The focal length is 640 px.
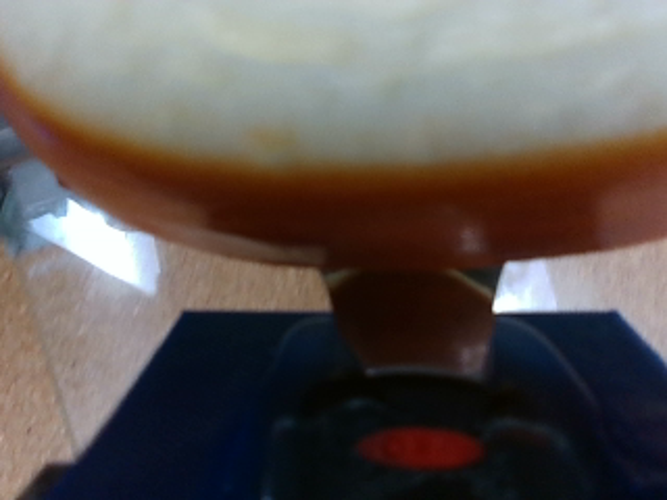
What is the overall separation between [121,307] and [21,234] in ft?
0.228

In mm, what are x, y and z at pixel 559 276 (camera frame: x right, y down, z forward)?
(79, 10, 235)

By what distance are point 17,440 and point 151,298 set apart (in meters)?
0.070

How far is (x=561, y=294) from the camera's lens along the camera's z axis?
0.769 ft

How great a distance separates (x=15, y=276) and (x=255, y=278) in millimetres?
91

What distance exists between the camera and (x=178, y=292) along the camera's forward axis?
0.786ft

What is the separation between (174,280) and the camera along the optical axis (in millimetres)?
240

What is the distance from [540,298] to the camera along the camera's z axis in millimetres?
234

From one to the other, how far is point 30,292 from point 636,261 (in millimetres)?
226

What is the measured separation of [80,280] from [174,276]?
0.035 m

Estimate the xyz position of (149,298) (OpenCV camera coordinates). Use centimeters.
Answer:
(-7.3, 1.9, 24.0)

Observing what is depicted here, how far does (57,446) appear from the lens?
0.766ft

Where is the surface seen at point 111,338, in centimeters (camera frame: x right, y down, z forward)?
(-8.6, 3.3, 23.8)

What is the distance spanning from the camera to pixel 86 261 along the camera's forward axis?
0.789 ft

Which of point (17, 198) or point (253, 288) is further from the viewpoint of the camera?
point (253, 288)

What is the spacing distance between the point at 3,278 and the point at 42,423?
5.7 centimetres

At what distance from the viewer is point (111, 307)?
0.240m

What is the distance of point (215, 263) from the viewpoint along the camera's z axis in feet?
0.788

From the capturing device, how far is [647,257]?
0.235 m
